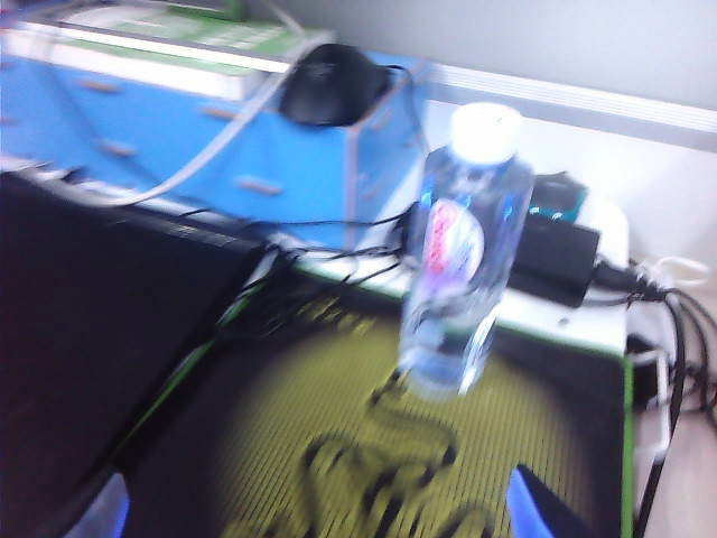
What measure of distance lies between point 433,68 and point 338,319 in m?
0.302

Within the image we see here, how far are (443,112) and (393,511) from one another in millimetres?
412

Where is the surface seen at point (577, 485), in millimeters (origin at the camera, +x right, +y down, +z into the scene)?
(121, 125, 292)

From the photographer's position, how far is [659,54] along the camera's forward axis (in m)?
0.469

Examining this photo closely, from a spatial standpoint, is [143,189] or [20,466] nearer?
[20,466]

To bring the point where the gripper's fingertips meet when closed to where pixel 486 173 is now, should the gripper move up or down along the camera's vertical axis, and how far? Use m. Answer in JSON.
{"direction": "up", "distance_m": 0.083}

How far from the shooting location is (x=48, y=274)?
0.380 m

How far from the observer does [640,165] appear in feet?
1.665

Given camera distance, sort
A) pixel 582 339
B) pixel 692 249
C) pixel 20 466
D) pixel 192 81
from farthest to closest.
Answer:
pixel 692 249
pixel 192 81
pixel 582 339
pixel 20 466

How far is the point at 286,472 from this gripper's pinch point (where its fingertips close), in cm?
22.1

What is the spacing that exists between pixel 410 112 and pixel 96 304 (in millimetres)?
326

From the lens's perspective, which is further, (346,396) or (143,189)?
(143,189)

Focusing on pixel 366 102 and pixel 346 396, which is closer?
pixel 346 396

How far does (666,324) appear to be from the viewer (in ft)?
1.381

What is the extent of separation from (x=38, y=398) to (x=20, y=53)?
33.3 cm

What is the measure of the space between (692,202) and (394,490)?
0.422 m

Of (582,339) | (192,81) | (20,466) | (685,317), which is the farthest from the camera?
(685,317)

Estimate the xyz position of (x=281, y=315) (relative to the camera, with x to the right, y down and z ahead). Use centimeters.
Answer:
(-6.4, 3.7, 39.2)

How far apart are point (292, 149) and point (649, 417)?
32.9 centimetres

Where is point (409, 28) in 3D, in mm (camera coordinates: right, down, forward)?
(47, -251, 538)

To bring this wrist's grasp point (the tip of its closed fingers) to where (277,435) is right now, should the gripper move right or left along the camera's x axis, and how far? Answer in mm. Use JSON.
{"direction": "left", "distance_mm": 45}

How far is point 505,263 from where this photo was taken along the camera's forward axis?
280 mm

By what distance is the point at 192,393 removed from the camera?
0.335 meters

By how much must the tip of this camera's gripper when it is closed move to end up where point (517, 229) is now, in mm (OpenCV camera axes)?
(89, -57, 172)

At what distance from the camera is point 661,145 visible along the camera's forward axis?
0.490 metres

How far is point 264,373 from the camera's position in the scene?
0.351 m

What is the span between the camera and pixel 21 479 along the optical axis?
26.7 centimetres
